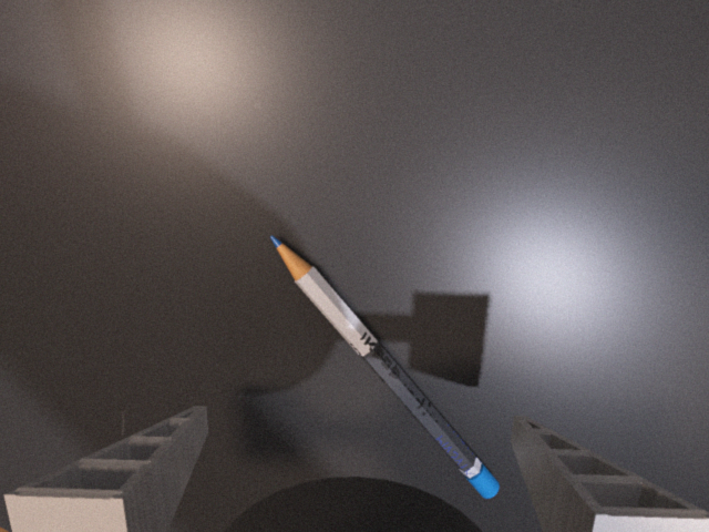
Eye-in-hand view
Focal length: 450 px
The pencil at <388, 370> — depth in inches?
6.2 inches
Judge whether the spot at <39, 51> lies more than 9 inches away from the camera.
no
Could you work out the distance between the pencil at <388, 370> and the spot at <686, 62> in inches?
5.3 inches
